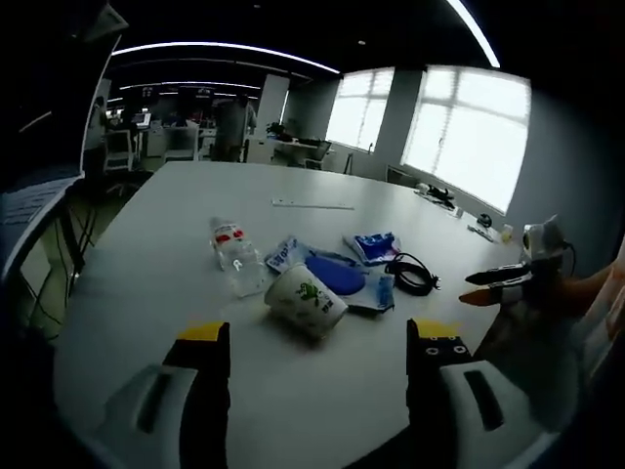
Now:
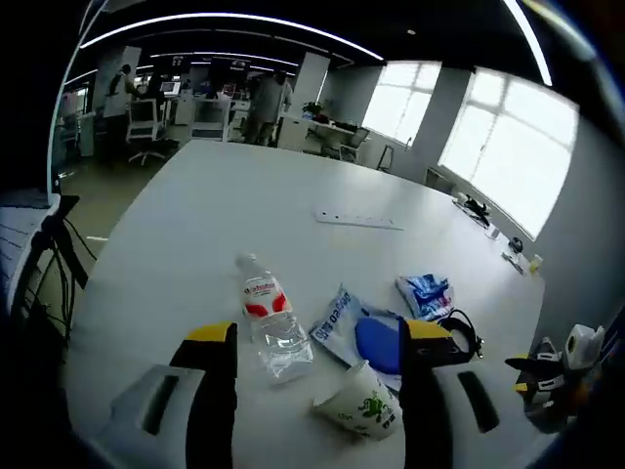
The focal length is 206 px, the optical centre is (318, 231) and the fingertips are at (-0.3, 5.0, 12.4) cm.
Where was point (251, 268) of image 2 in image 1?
[219, 222]
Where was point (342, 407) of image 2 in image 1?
[283, 293]
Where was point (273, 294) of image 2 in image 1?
[234, 229]
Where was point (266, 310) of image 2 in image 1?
[228, 236]
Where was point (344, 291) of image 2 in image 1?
[293, 238]
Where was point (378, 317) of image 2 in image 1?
[326, 257]
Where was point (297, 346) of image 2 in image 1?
[254, 268]
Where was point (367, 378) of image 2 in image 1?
[303, 271]
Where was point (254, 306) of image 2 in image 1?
[220, 236]
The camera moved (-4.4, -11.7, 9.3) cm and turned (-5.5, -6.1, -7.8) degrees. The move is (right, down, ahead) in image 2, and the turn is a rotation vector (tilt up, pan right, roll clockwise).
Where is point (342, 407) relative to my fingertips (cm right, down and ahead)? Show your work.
Match in image 1: (283, 293)
Lens distortion: too large to triangulate
Estimated depth: about 13.5 cm
Right of the camera: about 2.1 cm
Down from the camera: about 16.0 cm
Offset = (right, down, depth) - fingertips = (2.1, 16.0, 13.5) - (-0.3, 5.0, 12.4) = (2.4, 11.0, 1.1) cm
Would the fingertips close on that exact spot? no
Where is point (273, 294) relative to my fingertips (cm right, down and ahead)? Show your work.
Match in image 1: (234, 229)
Lens distortion: small
With the camera's turn undone = (234, 229) rotated by (5.5, 6.1, 7.8) degrees = (260, 200)
Disparity in y = 200 - 294 = -94 px
Pixels from centre = 200 - 231 = -31 px
Depth = (focal length * move down - pixels from centre * move ahead) / disparity = (206 * (-11.7) - (-31) * 9.3) / (-94) = (-2410.2 - (-288.3)) / (-94) = -2121.9 / (-94) = 22.6 cm
Right of the camera: about -5.3 cm
Down from the camera: about 7.2 cm
Offset = (right, down, depth) - fingertips = (-5.3, 7.2, 22.6) - (-0.3, 5.0, 12.4) = (-5.0, 2.2, 10.2) cm
Would the fingertips close on that exact spot? no
